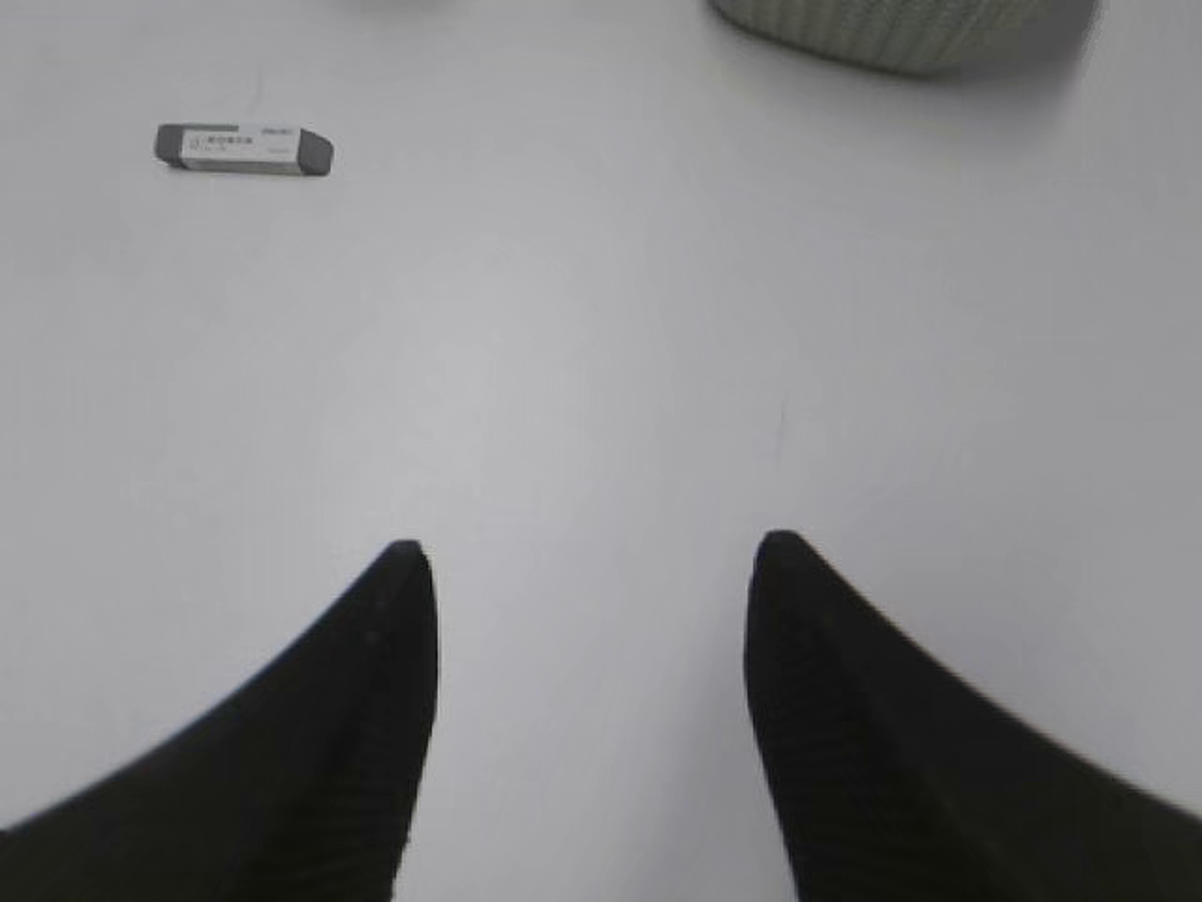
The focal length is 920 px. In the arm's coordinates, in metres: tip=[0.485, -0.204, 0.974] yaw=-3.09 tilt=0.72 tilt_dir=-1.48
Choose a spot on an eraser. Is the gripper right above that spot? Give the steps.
Eraser: pixel (201, 149)
Going straight down, the gripper lands at: (604, 663)
Error right in the image ≈ -0.149 m
Error up in the image ≈ 0.189 m
Image right, in the arm's axes = (cos(yaw), sin(yaw)) = (cos(-3.09), sin(-3.09)) = (-0.999, -0.052)
Image up, in the arm's axes = (-sin(yaw), cos(yaw)) = (0.052, -0.999)
Move = error right × image right + error up × image up = -0.149 × (-0.999, -0.052) + 0.189 × (0.052, -0.999) = (0.159, -0.181) m
Target = tip + move = (0.485, -0.204) + (0.159, -0.181) = (0.644, -0.385) m
Distance to move = √(0.159² + (-0.181)²) = 0.241 m
Lined up (within 0.02 m)? 0.241 ≥ 0.02, so no
